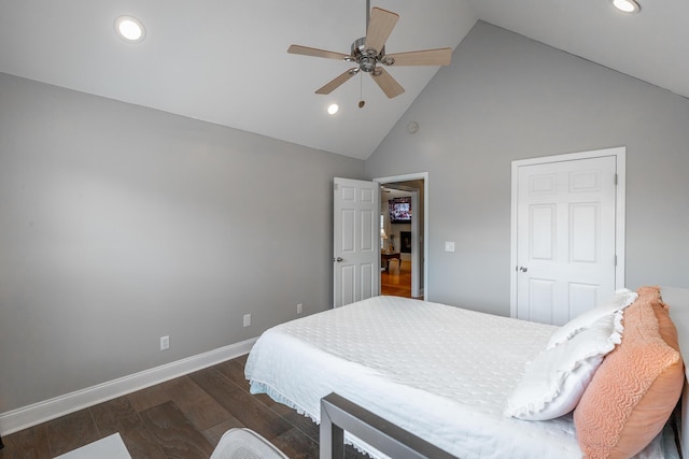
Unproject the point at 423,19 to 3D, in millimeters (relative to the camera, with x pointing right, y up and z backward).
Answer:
(801, 2125, -3168)

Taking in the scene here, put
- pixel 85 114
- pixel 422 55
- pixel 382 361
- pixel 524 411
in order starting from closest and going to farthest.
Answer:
1. pixel 524 411
2. pixel 382 361
3. pixel 422 55
4. pixel 85 114

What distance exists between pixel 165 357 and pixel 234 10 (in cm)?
295

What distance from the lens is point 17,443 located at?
1.99 metres

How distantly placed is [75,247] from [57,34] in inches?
56.8

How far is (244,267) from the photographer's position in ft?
11.1

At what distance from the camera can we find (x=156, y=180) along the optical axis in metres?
2.74

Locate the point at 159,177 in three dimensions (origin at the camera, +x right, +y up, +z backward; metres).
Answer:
(-1.63, 0.46, -2.76)

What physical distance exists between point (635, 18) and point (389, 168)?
2.88 metres

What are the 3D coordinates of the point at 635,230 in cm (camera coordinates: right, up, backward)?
(257, -1, -276)

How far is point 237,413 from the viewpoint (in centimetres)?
229

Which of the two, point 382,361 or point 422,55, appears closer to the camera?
point 382,361

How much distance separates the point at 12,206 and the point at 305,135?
2644 millimetres

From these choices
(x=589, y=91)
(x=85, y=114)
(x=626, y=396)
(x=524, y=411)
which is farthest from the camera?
(x=589, y=91)

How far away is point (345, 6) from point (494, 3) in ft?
4.93

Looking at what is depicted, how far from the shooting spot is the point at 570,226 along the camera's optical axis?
307cm

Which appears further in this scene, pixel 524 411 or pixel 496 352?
pixel 496 352

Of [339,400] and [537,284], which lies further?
[537,284]

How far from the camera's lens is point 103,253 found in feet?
8.10

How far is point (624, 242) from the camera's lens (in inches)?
110

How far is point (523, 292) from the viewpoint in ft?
11.0

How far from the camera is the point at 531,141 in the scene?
10.8 ft

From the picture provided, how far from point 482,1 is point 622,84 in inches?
59.5
